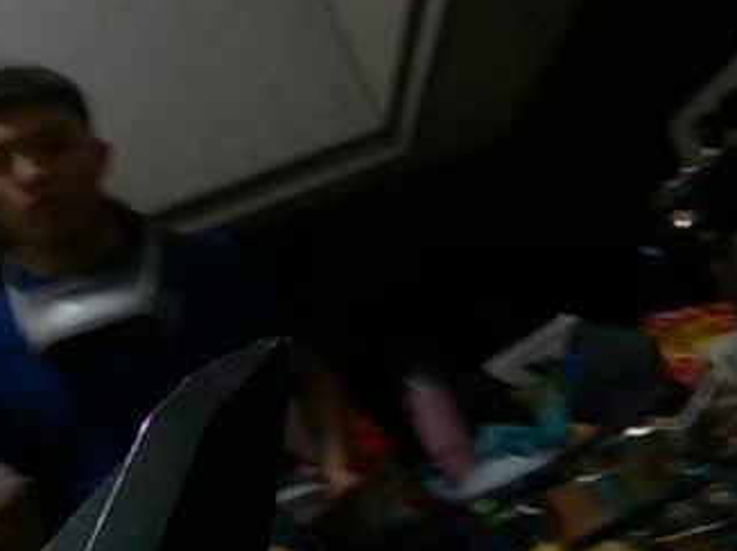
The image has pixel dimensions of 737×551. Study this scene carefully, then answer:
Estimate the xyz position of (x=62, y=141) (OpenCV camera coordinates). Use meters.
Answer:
(-0.380, -0.173, 1.203)

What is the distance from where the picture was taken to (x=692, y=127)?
3.873 ft

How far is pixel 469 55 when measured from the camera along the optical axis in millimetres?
1262

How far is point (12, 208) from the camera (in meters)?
1.207

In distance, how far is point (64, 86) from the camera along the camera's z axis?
4.018ft

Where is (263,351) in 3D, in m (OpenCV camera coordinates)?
(-0.011, 0.008, 0.105)

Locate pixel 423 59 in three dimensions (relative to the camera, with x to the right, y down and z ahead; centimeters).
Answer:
(7.7, -29.7, 123.5)

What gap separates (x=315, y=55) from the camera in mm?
1512

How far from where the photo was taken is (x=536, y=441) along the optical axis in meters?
1.364

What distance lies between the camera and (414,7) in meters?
1.161

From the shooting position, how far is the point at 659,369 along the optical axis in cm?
115.1

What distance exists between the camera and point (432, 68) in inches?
49.60
